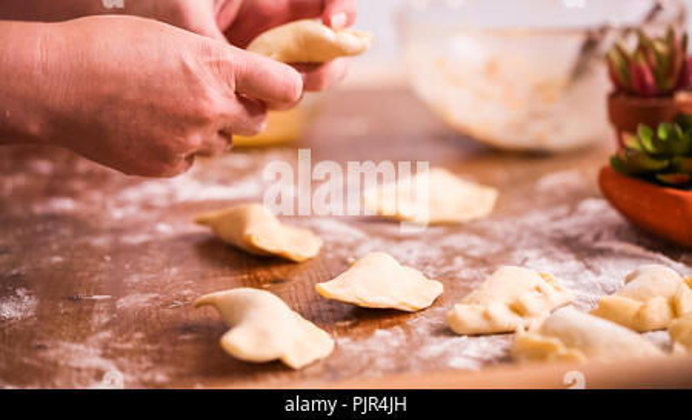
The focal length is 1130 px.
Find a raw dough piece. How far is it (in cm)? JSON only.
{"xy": [580, 340], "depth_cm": 53.6}
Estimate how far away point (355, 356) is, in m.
0.547
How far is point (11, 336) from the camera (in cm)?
57.2
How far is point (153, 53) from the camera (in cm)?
59.2
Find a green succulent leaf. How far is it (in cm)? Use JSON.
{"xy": [642, 163], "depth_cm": 66.3}
